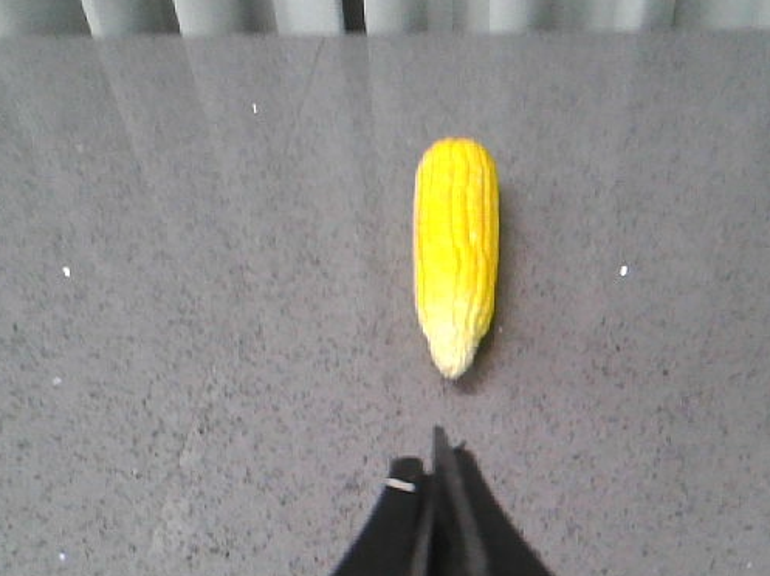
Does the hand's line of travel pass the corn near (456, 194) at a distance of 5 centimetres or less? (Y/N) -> Y.
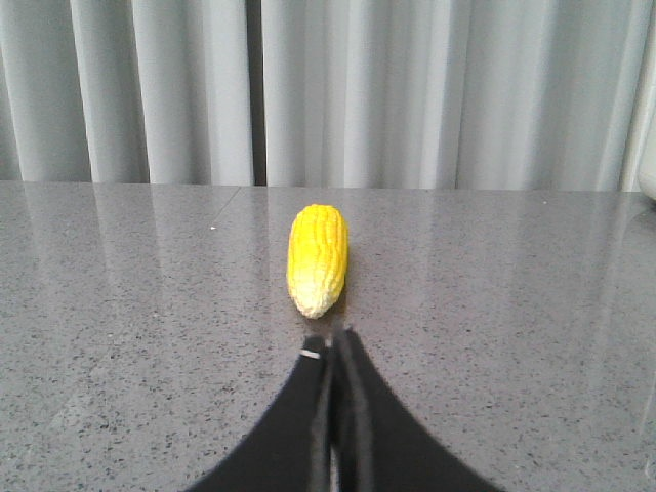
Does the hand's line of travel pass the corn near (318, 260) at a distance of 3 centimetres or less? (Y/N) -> N.
